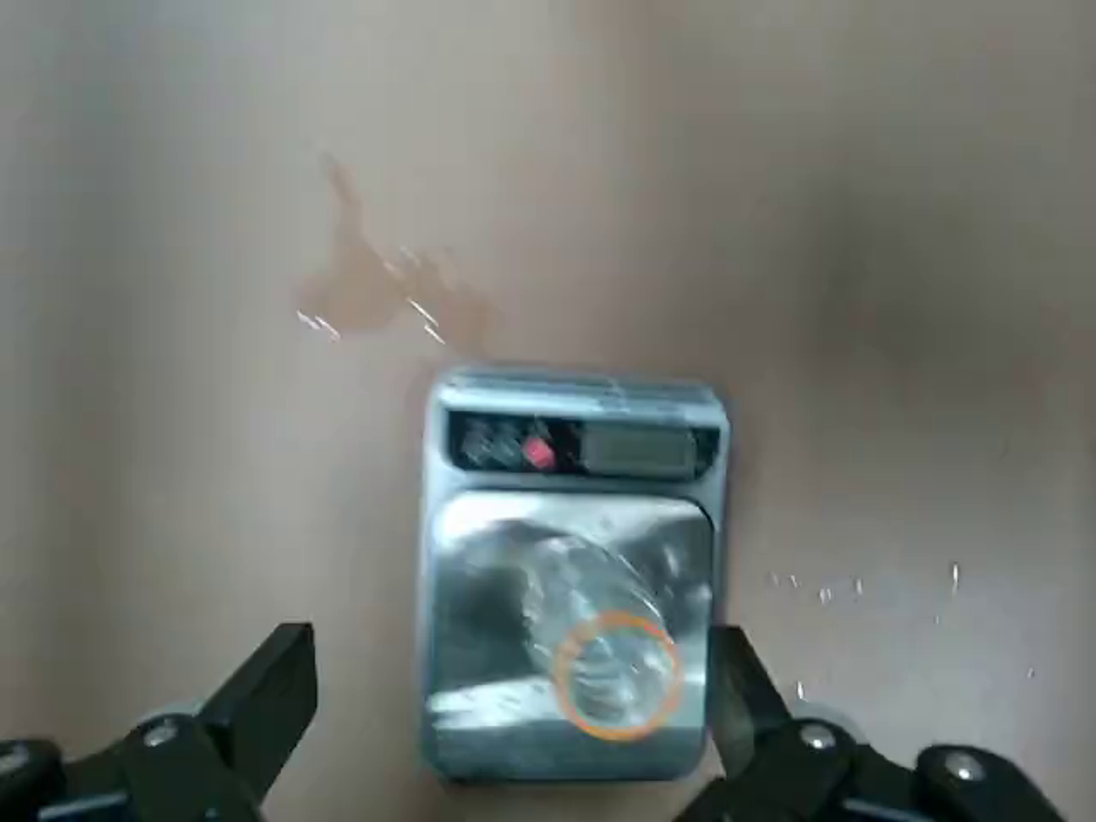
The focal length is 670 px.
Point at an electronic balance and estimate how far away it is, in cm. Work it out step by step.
Position in the image: (583, 449)
Edge pixels: (564, 779), (580, 375)
Apparent size = sqrt((580 - 564)^2 + (779 - 375)^2) = 404 px
Real size ≈ 21.0 cm
Distance = focal length * real size / apparent size = 670 * 21.0 / 404 = 34.8 cm
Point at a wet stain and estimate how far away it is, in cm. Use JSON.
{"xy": [369, 283], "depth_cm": 35.1}
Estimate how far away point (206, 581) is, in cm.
34.8
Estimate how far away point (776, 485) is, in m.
0.370
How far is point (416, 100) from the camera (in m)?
0.351
